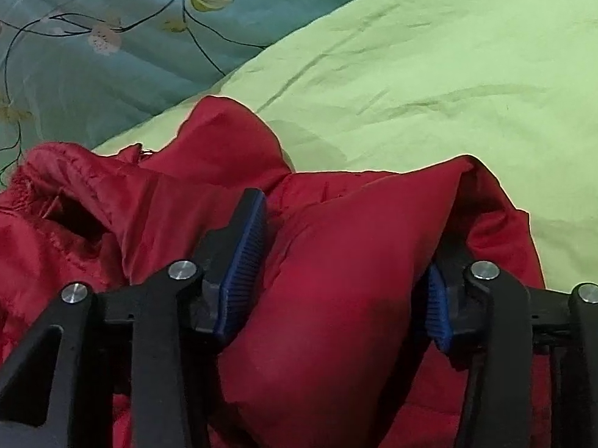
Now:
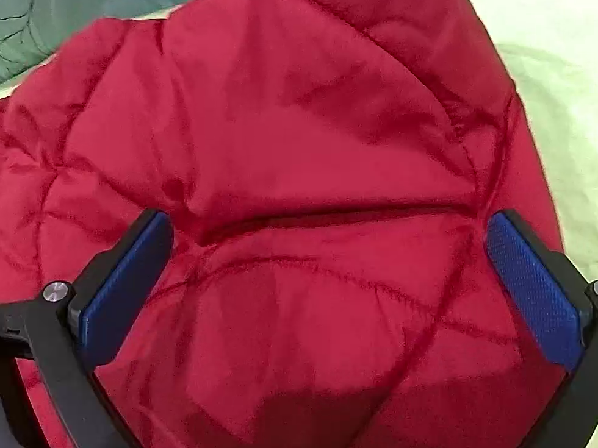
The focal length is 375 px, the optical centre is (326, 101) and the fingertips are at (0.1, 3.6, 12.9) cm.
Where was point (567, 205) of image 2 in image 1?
[569, 244]
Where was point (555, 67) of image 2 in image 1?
[529, 97]
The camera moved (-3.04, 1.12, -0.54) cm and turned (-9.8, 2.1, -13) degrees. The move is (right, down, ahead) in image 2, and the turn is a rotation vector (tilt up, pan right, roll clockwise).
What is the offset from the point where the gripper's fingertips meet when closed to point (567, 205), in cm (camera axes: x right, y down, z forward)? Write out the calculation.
Match in image 1: (569, 244)
Lens distortion: too large to triangulate
Depth ≈ 15.5 cm
Right of the camera ≈ 12.1 cm
Down from the camera ≈ 5.2 cm
Offset = (right, down, depth) - fingertips = (12.1, 5.2, 15.5) - (0.1, 3.6, 12.9) = (12.0, 1.6, 2.6) cm
Is that point where the fingertips would close? no
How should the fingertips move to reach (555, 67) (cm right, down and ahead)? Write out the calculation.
Match in image 1: (529, 97)
Lens distortion: too large to triangulate
Depth ≈ 19.6 cm
Right of the camera ≈ 13.9 cm
Down from the camera ≈ -2.0 cm
Offset = (right, down, depth) - fingertips = (13.9, -2.0, 19.6) - (0.1, 3.6, 12.9) = (13.8, -5.6, 6.7) cm
Is that point where the fingertips would close? no
